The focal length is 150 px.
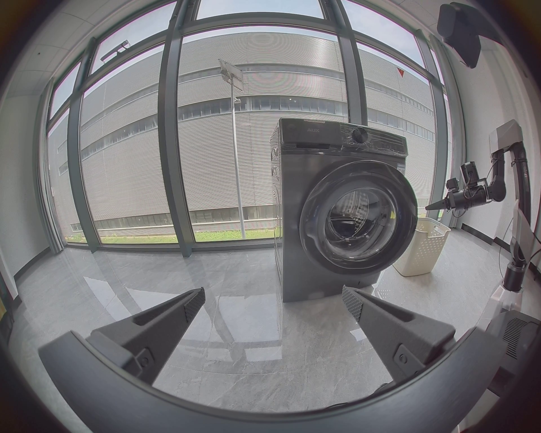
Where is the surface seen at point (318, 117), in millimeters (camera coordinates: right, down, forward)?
(385, -777, 987)

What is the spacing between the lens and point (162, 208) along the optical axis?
3.670 feet

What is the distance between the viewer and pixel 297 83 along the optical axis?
882 millimetres

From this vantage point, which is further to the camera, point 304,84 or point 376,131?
point 304,84

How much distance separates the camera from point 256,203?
1.180 metres

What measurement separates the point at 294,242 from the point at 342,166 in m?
0.332

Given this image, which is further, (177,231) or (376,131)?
(177,231)

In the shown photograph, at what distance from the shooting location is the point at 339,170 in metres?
0.477

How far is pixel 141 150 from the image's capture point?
0.925 m

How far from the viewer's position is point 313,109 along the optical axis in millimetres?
963

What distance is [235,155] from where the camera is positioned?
1036 mm

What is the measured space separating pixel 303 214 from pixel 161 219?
4.201 feet

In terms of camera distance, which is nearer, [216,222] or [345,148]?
[345,148]

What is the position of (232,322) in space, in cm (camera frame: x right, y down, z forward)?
(-17.9, 51.0, 59.9)

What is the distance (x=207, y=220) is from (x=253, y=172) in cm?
56.5

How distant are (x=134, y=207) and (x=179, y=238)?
0.617m

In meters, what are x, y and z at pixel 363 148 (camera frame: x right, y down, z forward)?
(0.342, -0.246, 0.451)

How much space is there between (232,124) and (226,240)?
3.112ft

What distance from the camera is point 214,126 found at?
961 mm

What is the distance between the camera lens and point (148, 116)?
0.831 m

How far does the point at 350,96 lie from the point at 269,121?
2.346 ft
